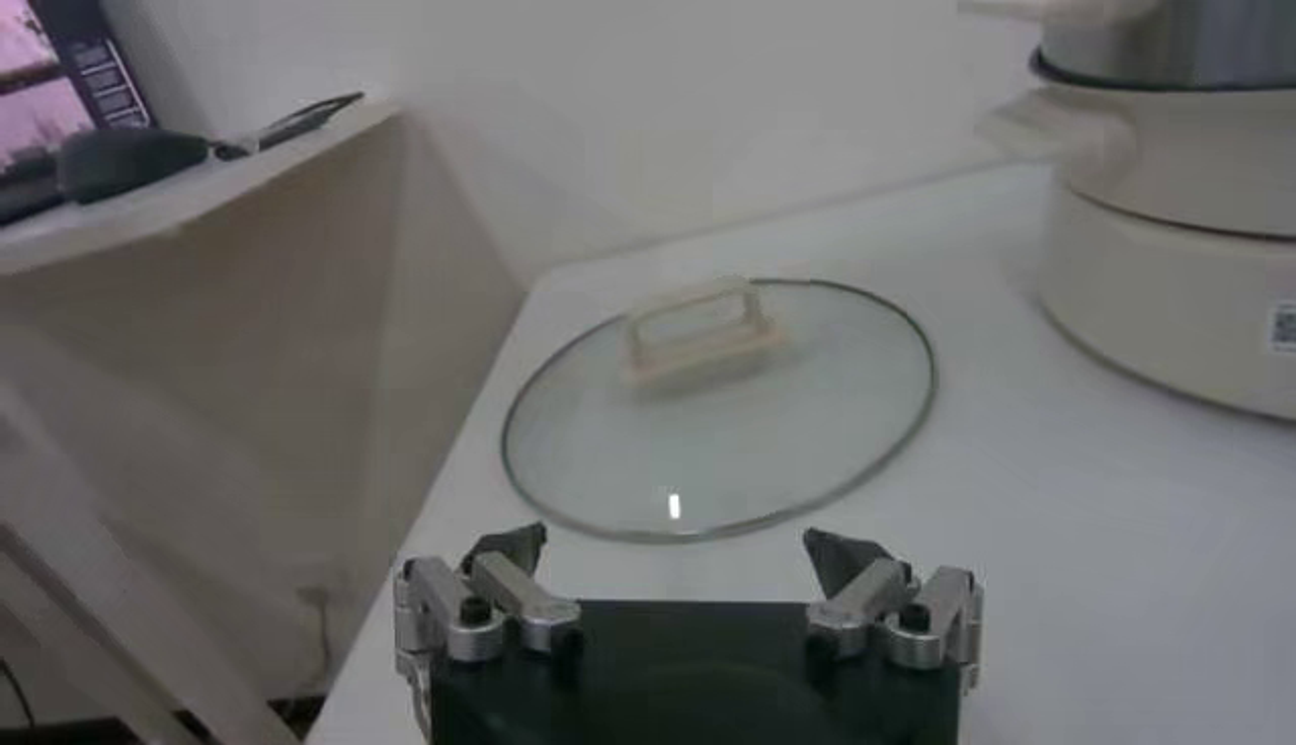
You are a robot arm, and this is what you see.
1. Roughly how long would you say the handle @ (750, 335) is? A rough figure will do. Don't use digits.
Nine centimetres.
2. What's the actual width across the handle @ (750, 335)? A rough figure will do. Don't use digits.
Five centimetres.
